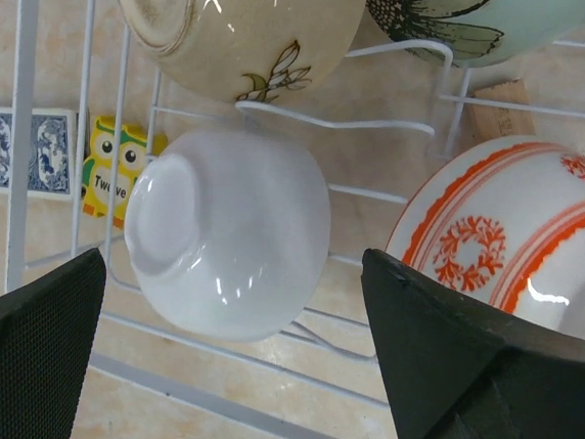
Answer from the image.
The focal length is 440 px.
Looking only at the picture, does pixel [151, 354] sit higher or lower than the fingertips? Lower.
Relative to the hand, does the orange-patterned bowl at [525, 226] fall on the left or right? Right.
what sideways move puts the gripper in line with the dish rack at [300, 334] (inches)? Right: 1.7 in.
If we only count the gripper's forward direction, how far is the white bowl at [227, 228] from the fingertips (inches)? 1.0 in.
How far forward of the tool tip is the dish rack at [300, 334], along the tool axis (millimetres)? 41 mm.
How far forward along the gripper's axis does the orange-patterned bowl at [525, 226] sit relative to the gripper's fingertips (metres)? 0.005 m.
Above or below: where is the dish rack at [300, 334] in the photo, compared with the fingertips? Below.
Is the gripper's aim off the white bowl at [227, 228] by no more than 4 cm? Yes.
